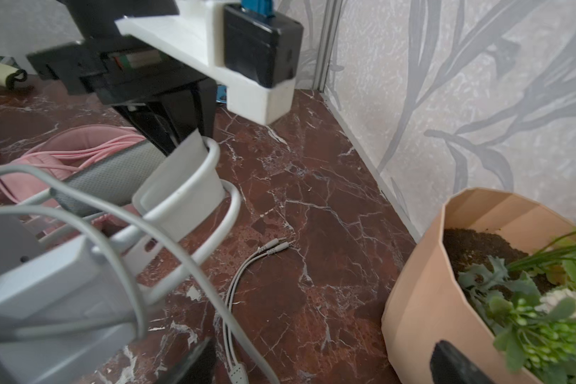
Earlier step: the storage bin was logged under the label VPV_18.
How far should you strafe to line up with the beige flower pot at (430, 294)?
Best guess: 9.5 cm to the right.
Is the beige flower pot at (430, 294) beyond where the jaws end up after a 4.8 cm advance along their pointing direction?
Yep
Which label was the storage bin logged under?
The storage bin was logged under the label VPV_18.
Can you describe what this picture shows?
A dark red marbled surface holds cables, a white looped device and a peach-coloured pot of greenery, with part of a black and white robot above and a patterned wall behind.
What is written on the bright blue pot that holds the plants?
The pot is peach-coloured, not blue.
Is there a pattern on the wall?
Yes, grey leafy shapes.
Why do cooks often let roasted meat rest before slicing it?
Resting helps the meat keep more of its juices when it is cut.
